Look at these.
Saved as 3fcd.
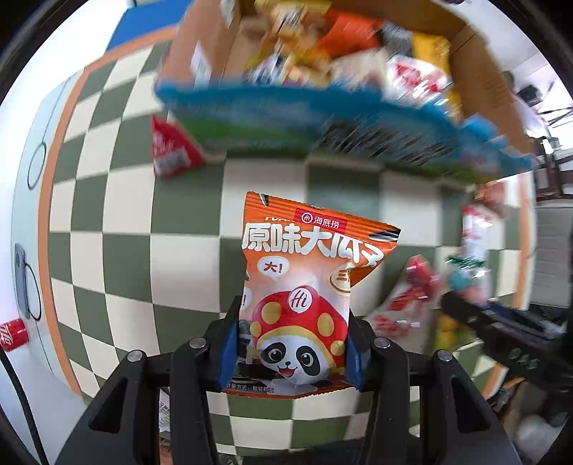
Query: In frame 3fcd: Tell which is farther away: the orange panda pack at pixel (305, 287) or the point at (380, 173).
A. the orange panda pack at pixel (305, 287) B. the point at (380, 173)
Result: B
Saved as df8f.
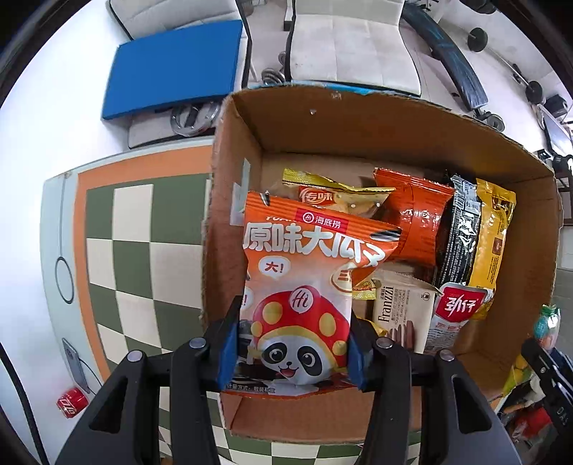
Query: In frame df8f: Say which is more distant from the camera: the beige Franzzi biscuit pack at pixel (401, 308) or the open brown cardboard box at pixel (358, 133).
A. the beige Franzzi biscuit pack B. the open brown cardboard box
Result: A
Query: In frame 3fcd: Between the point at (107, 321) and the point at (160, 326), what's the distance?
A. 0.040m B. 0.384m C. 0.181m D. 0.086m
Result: D
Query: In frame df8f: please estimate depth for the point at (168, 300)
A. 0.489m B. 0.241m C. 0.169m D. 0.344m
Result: B
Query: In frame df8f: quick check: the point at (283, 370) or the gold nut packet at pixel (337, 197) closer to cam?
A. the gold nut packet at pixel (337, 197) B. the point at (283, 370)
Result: B
